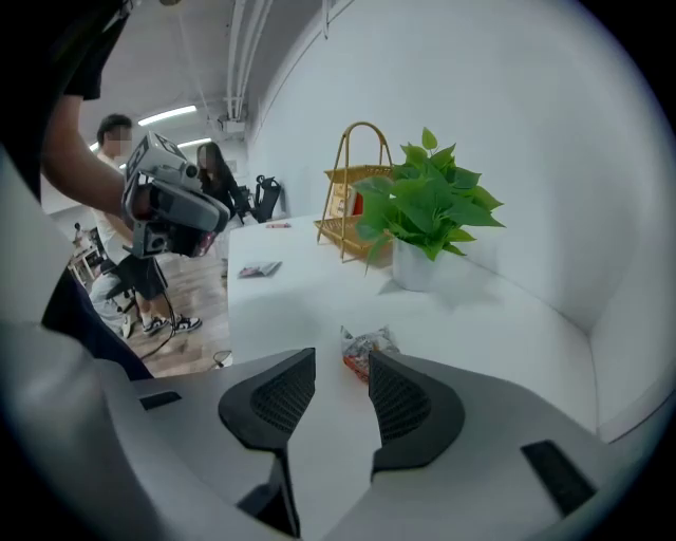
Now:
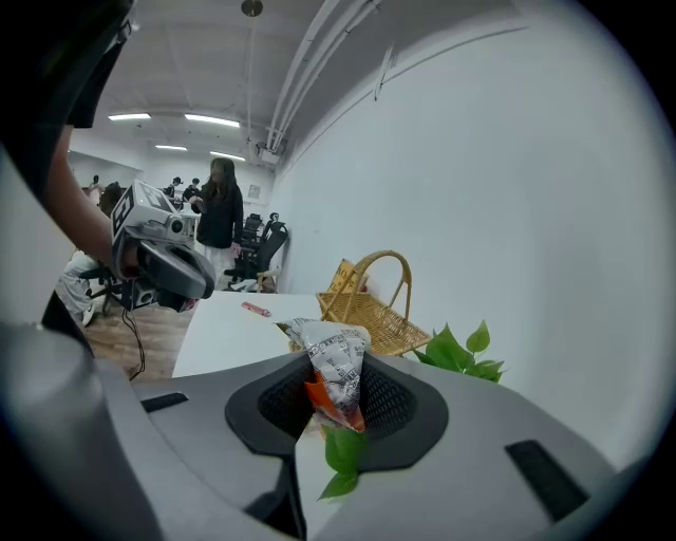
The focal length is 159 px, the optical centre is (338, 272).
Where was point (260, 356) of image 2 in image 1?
[294, 242]
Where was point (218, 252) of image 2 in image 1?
hidden
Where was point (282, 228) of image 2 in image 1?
[273, 183]
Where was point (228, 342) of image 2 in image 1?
[266, 243]
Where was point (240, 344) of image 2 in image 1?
[275, 242]
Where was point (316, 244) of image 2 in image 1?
[310, 179]
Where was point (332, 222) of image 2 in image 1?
[319, 152]
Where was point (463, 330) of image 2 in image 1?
hidden
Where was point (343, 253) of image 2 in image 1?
hidden
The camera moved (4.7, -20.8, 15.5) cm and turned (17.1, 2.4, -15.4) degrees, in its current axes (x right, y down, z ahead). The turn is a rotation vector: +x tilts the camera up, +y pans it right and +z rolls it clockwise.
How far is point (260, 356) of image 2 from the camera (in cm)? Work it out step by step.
In image 1: (294, 242)
Lens distortion: too large to triangulate
Depth ≈ 36.9 cm
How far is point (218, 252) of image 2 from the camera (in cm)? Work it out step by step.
In image 1: hidden, so can't triangulate
Depth ≈ 135.3 cm
